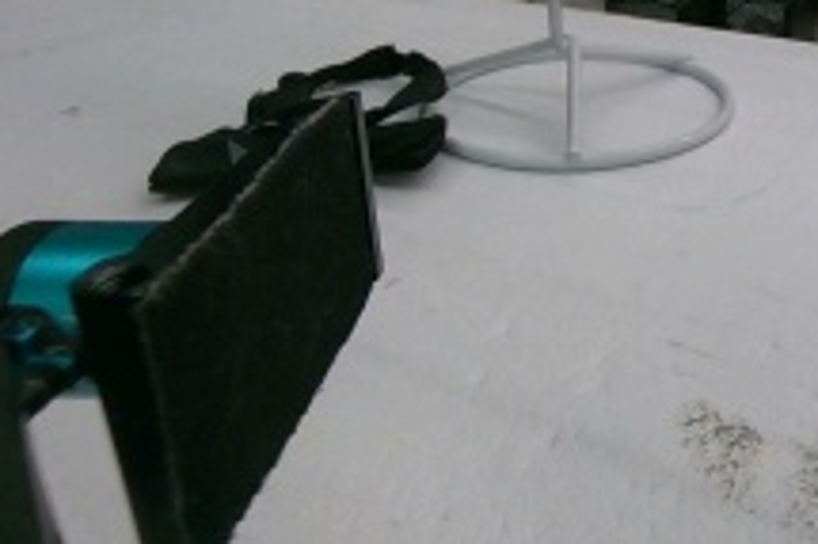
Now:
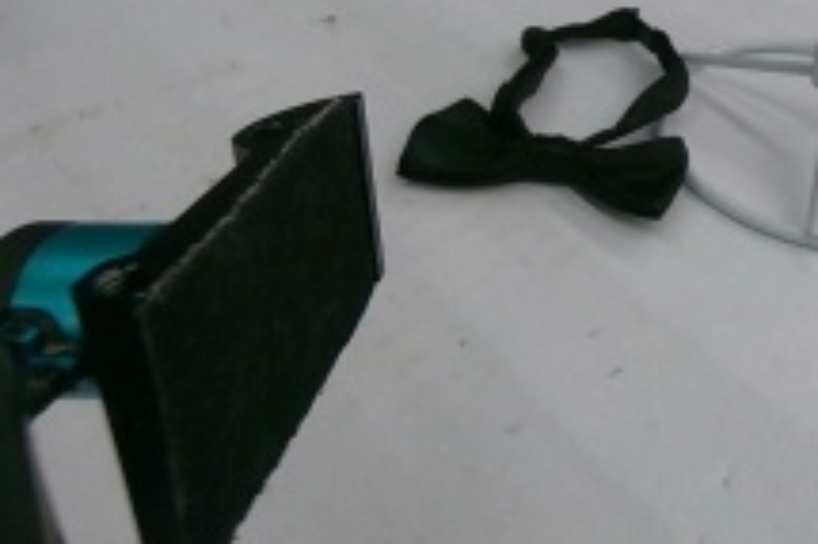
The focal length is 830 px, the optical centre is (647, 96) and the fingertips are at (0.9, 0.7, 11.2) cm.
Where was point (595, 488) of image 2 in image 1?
[376, 362]
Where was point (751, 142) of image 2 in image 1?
[514, 120]
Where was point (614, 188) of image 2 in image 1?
[379, 158]
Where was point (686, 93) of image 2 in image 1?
[445, 90]
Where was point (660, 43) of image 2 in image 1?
[415, 62]
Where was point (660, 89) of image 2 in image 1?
[416, 86]
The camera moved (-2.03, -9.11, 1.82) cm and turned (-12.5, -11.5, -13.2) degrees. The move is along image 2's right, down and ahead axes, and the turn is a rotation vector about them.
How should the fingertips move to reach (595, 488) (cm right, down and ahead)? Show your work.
Same point in image 1: (376, 362)
Lens distortion: small
Without the rotation = (376, 362) rotated by (12.5, 11.5, 13.2) degrees = (528, 122)
Disparity in y = 122 - 488 = -366 px
Pixels from centre = 122 - 96 = 26 px
Depth = (focal length * move down - pixels from centre * move ahead) / disparity = (830 * (-9.11) - 26 * 1.82) / (-366) = (-7561.3 - 47.32) / (-366) = -7608.62 / (-366) = 20.8 cm
Right of the camera = (x - centre x) * depth / focal length = (595 - 647) * 20.8 / 830 = -1.3 cm
Down from the camera = (y - centre y) * depth / focal length = (488 - 96) * 20.8 / 830 = 9.8 cm
From the fingertips = (right, down, depth) - fingertips = (-1.3, 9.8, 20.8) - (0.9, 0.7, 11.2) = (-2.2, 9.1, 9.6) cm
Between the fingers? no
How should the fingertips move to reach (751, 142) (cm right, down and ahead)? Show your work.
Same point in image 1: (514, 120)
Lens distortion: small
Without the rotation = (514, 120) rotated by (12.5, 11.5, 13.2) degrees = (699, -73)
Disparity in y = -73 - 142 = -215 px
Pixels from centre = -73 - 96 = -169 px
Depth = (focal length * move down - pixels from centre * move ahead) / disparity = (830 * (-9.11) - (-169) * 1.82) / (-215) = (-7561.3 - (-307.58)) / (-215) = -7253.72 / (-215) = 33.7 cm
Right of the camera = (x - centre x) * depth / focal length = (751 - 647) * 33.7 / 830 = 4.2 cm
Down from the camera = (y - centre y) * depth / focal length = (142 - 96) * 33.7 / 830 = 1.9 cm
From the fingertips = (right, down, depth) - fingertips = (4.2, 1.9, 33.7) - (0.9, 0.7, 11.2) = (3.3, 1.2, 22.5) cm
Between the fingers? no
